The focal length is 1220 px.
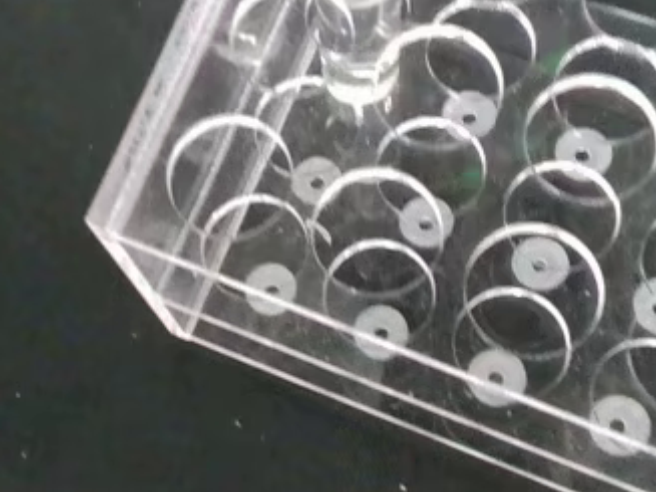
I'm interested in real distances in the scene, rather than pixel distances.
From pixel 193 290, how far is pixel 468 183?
6.1 cm

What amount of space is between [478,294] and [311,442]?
0.04 meters

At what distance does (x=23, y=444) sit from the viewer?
0.25m

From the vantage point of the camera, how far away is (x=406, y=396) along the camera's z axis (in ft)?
0.80

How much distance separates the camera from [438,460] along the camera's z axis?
0.795 feet

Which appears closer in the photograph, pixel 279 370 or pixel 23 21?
pixel 279 370

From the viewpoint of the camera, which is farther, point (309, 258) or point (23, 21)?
point (23, 21)

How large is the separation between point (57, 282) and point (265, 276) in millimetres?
45

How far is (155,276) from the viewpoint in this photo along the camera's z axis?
20.9 centimetres

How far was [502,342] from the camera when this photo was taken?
245mm

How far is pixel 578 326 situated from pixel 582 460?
0.085 ft

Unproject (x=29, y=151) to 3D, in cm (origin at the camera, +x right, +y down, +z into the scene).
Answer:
(-6.6, -2.1, 26.5)

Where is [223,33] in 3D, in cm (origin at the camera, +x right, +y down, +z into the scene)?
(-1.7, -3.4, 19.8)

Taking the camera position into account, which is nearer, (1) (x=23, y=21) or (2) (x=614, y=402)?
(2) (x=614, y=402)

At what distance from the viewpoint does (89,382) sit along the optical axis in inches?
9.83

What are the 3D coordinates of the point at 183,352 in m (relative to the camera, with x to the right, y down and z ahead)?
(-0.030, 0.022, 0.251)

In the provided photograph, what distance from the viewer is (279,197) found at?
25.5 centimetres

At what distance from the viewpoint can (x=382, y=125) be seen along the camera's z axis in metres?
0.26

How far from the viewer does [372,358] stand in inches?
9.70

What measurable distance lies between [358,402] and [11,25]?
0.12 m

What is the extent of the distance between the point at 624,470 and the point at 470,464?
2.8cm
